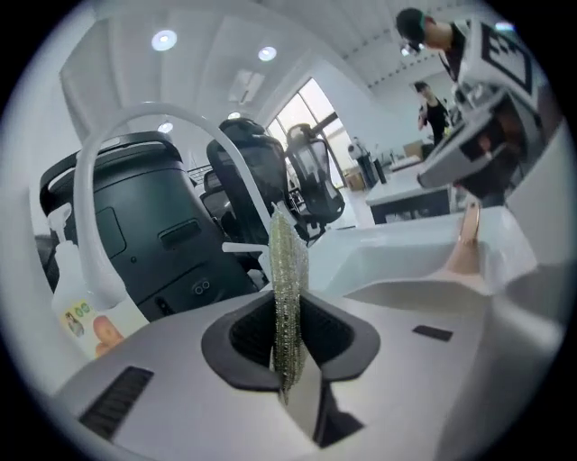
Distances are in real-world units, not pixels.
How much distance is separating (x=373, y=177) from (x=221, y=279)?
3707 millimetres

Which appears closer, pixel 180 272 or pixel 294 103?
pixel 180 272

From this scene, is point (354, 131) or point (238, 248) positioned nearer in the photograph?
point (238, 248)

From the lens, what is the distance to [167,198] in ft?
1.007

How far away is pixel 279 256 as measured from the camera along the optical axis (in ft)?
0.328

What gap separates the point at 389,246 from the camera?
0.258 meters

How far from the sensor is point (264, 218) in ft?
0.718

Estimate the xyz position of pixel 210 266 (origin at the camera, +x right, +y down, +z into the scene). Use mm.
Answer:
(-229, 121, 369)

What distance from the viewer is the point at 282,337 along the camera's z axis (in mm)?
87

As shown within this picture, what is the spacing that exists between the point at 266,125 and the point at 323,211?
616.3 centimetres

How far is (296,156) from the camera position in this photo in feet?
3.104

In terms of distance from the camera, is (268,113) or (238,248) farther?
(268,113)

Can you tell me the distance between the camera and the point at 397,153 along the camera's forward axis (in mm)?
2909

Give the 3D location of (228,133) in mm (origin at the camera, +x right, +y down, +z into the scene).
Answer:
(-285, -459, 560)

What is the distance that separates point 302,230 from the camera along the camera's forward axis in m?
0.792

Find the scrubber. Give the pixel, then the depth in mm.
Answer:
(287,279), 95 mm

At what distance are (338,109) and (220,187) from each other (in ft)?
14.815

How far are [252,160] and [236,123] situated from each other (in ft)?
0.717
